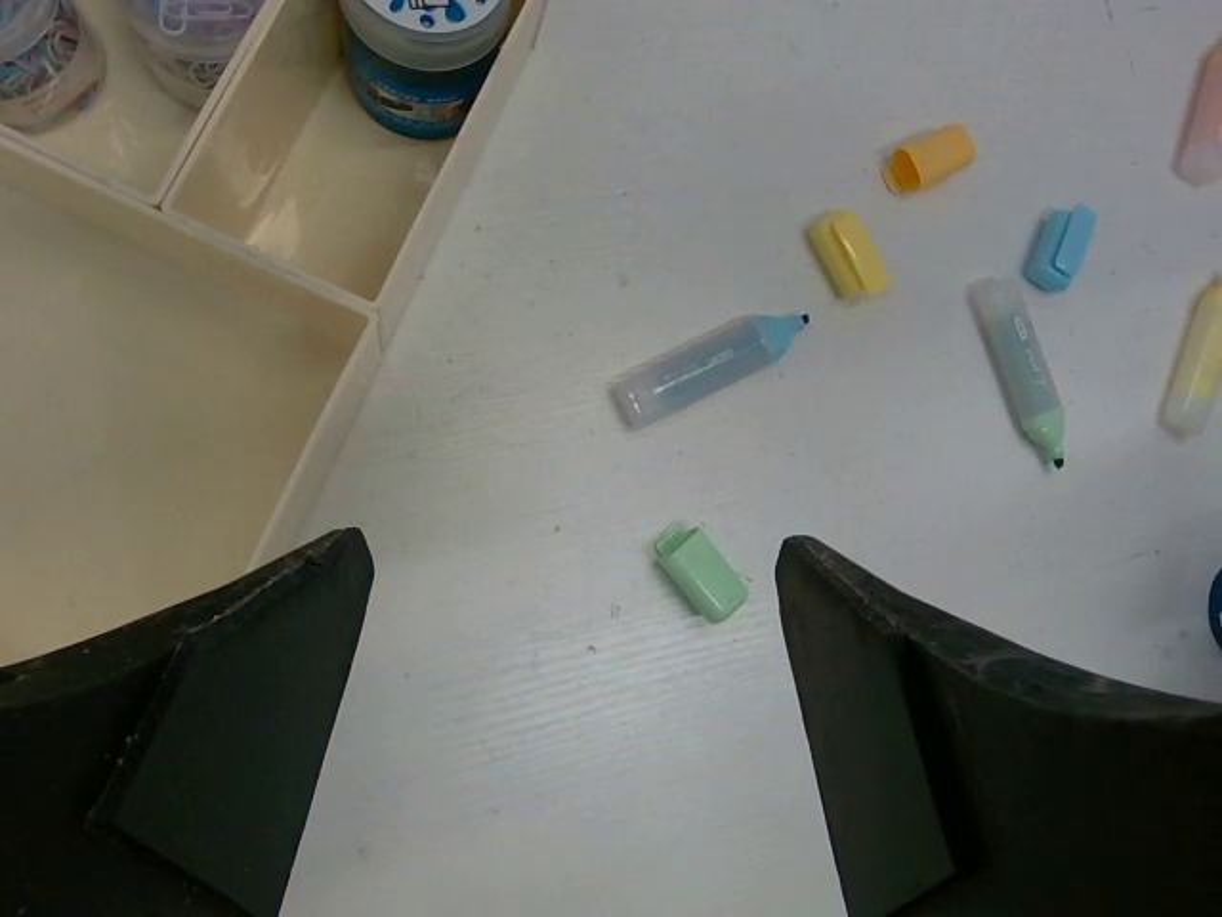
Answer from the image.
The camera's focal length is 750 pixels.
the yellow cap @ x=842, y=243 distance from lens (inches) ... 14.1
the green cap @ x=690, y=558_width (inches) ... 0.9
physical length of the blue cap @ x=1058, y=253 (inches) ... 1.8
